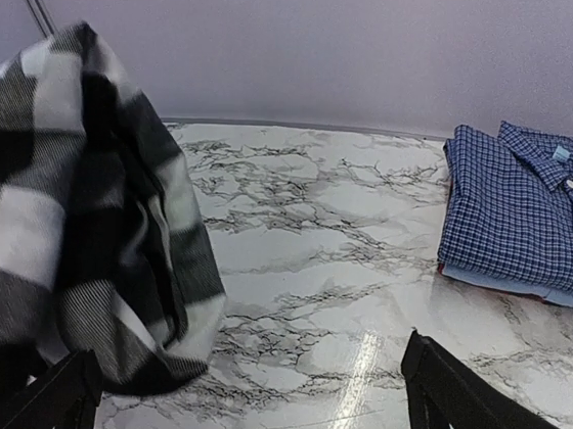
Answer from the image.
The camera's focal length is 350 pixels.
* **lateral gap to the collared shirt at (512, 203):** Right: 275 mm
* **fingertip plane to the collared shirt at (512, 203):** 190 mm
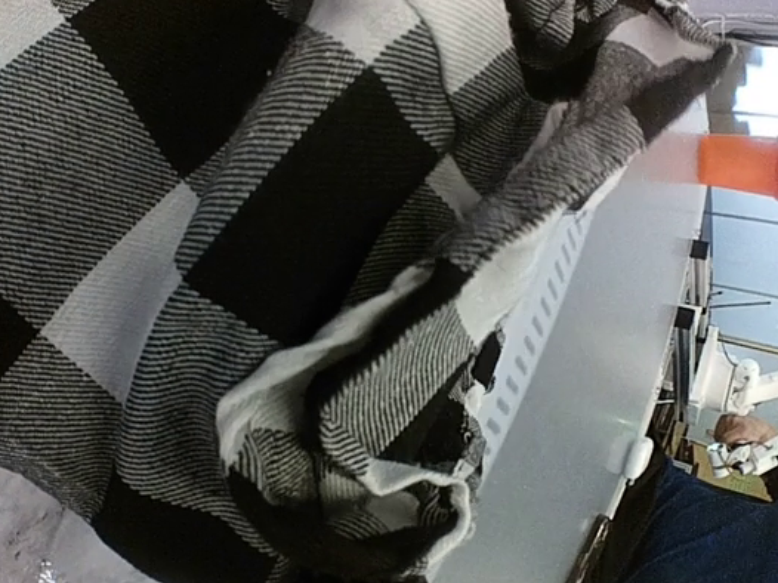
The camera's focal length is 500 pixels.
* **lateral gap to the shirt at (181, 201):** Left: 36 mm
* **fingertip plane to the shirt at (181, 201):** 26 mm
